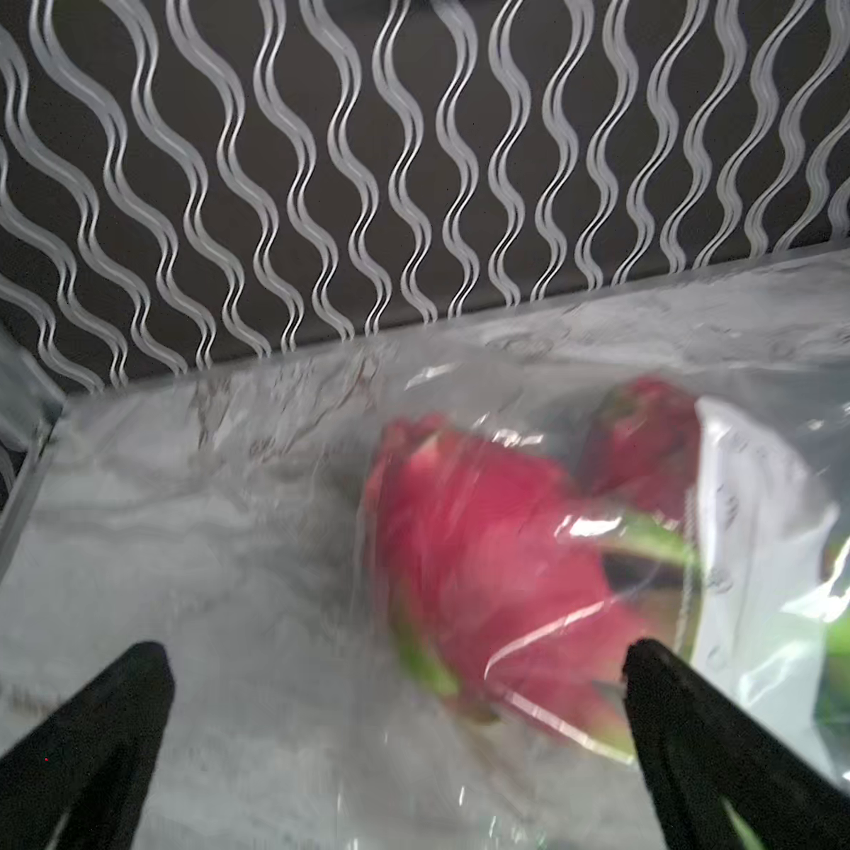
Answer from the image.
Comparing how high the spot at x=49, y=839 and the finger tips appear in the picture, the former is lower.
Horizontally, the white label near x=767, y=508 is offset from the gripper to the right.
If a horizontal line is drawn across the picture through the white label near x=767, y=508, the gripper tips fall below it.
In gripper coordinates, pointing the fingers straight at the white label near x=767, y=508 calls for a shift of 14.3 centimetres to the right and 3.0 centimetres down.
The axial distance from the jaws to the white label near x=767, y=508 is 8.5 centimetres.
